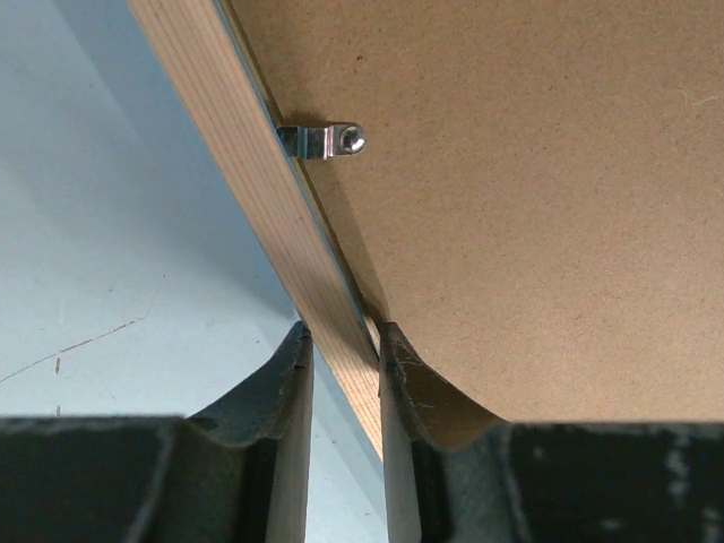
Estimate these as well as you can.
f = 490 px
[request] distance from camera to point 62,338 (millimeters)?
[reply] 142 mm
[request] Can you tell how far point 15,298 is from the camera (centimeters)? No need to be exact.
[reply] 13 cm
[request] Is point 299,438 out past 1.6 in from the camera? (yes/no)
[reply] Yes
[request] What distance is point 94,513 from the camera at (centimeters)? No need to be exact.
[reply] 3 cm
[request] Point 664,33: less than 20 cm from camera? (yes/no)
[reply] Yes
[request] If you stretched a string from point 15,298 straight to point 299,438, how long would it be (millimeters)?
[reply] 98 mm
